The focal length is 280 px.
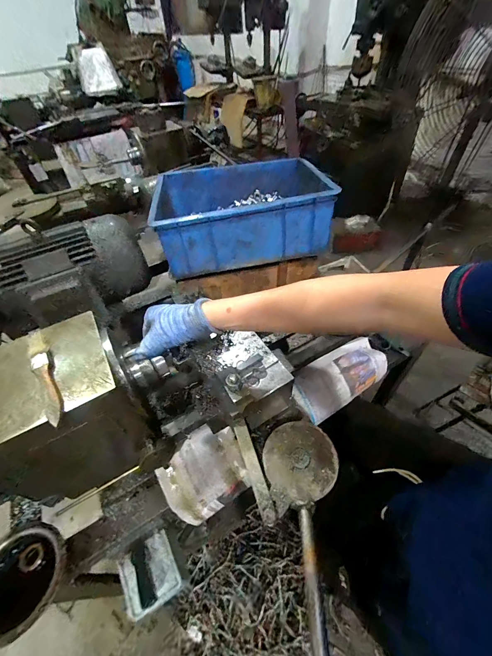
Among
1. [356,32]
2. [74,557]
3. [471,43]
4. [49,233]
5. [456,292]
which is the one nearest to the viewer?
[456,292]

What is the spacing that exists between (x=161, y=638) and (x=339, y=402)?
97.2cm

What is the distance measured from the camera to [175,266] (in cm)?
63.8

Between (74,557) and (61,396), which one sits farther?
(74,557)

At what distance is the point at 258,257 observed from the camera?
0.650 m

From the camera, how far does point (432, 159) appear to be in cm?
214.6

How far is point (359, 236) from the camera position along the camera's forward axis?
6.968 ft

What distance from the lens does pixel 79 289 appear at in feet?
1.794

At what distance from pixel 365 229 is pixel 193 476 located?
2.158 meters

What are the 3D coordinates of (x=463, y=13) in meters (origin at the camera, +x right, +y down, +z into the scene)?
(0.641, -0.929, 0.825)

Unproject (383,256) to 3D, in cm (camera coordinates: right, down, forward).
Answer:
(108.8, -56.6, 221.0)

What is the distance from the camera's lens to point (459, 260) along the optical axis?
2.244 m

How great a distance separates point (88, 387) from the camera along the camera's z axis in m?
0.328

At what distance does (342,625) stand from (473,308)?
45.06 inches

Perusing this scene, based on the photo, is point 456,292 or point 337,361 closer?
point 456,292

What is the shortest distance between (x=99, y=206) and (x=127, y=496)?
1047mm

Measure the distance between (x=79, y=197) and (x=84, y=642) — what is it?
1568mm

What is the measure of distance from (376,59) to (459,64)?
53.33 inches

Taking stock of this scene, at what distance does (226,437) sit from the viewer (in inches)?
21.59

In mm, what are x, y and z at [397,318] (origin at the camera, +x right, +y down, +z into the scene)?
(159, -10, 294)

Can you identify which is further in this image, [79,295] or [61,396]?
[79,295]

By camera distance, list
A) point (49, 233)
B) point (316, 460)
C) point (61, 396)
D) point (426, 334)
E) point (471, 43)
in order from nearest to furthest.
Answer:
point (426, 334)
point (61, 396)
point (316, 460)
point (49, 233)
point (471, 43)

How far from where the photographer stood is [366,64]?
1951 millimetres
